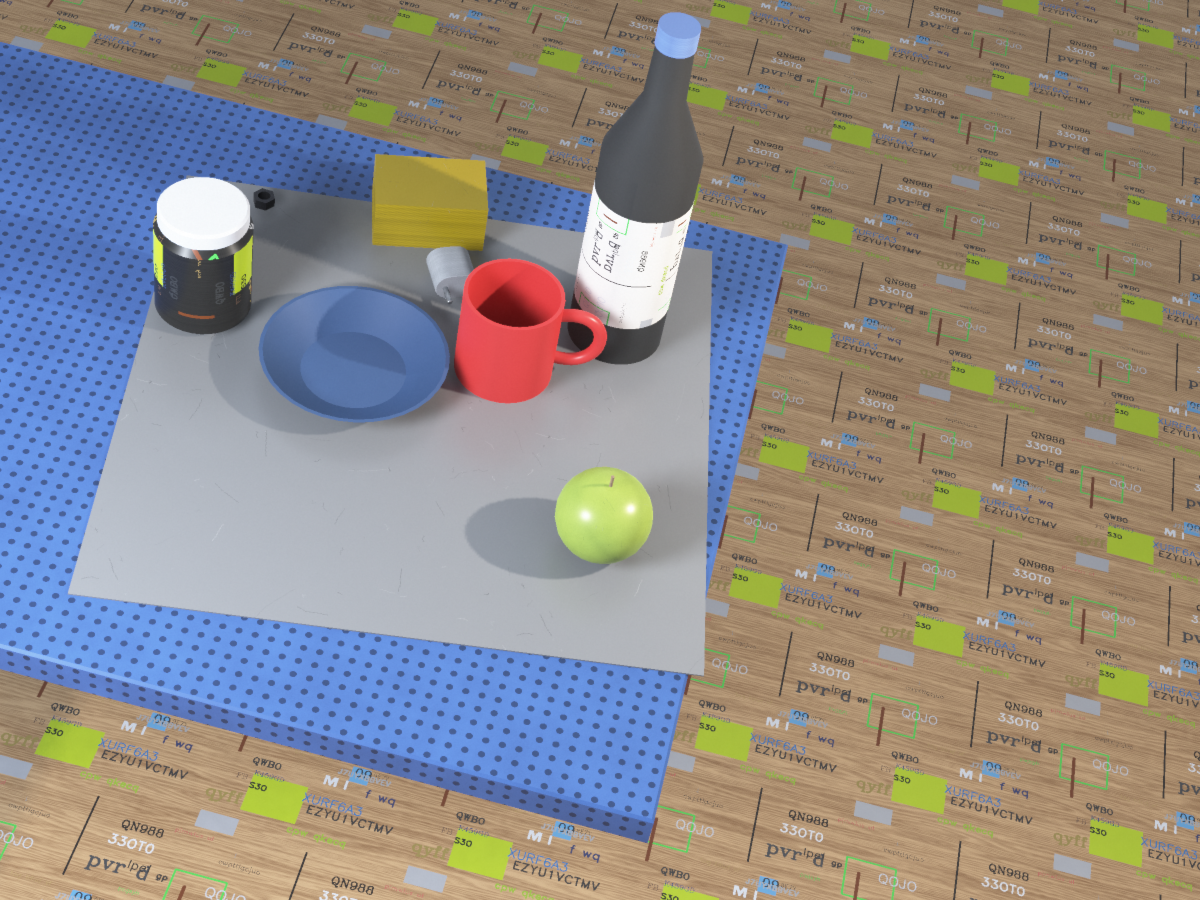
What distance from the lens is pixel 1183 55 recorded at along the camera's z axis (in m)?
3.332

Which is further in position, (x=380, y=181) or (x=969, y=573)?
(x=969, y=573)

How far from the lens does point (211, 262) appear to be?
1.524 meters

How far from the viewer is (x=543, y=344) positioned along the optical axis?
1550 mm

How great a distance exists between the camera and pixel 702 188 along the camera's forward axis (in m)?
2.935

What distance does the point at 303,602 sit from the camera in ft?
4.694

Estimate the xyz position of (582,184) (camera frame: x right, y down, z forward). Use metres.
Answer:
(-0.025, -0.374, 2.902)

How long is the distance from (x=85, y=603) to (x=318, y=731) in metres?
0.188

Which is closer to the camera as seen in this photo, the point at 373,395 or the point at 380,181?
the point at 373,395

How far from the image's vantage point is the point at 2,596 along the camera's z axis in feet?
4.589

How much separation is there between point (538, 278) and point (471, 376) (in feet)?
0.299

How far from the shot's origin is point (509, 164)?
2908mm

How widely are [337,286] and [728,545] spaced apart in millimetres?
989

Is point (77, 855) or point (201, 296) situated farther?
point (77, 855)

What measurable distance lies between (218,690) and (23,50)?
0.692 meters

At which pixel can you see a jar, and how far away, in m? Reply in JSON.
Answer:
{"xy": [203, 255], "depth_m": 1.521}

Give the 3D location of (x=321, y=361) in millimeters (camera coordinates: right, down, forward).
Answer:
(-213, -68, 1580)

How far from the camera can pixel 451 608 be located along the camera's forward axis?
1446 mm

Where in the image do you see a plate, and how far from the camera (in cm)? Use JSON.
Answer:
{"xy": [354, 354], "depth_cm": 159.0}
